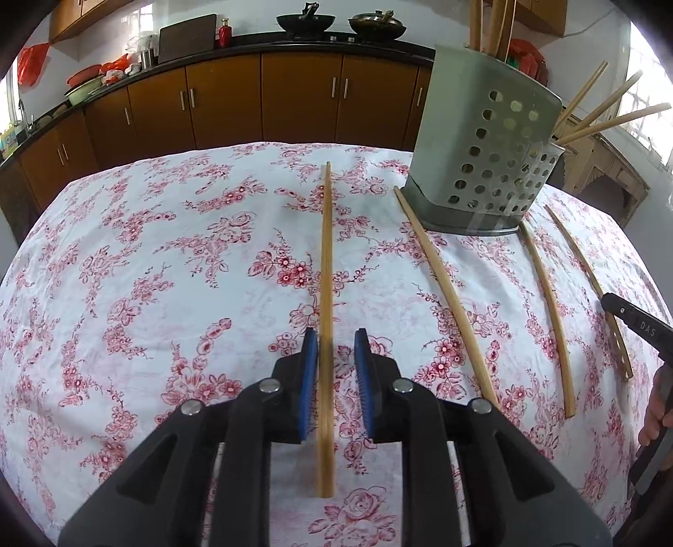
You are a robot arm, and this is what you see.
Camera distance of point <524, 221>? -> It's 23.6 centimetres away.
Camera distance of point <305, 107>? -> It's 107.1 centimetres away.
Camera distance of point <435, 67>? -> It's 13.1 centimetres away.
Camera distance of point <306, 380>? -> It's 8.2 centimetres away.
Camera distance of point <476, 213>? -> It's 18.5 centimetres away.
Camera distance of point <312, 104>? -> It's 106.5 centimetres away.
